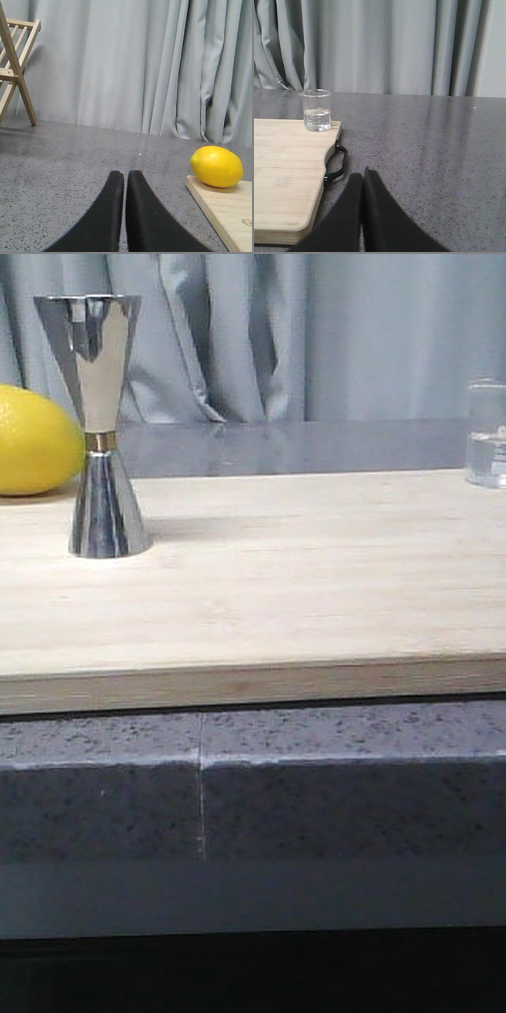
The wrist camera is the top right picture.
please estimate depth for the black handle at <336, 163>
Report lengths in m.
approx. 0.355 metres

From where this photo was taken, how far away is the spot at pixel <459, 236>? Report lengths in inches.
approx. 9.4 inches

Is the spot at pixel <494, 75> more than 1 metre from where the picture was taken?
nope

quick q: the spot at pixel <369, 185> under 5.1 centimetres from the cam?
nope

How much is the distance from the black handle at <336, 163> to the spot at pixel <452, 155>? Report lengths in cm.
approx. 17.2 centimetres

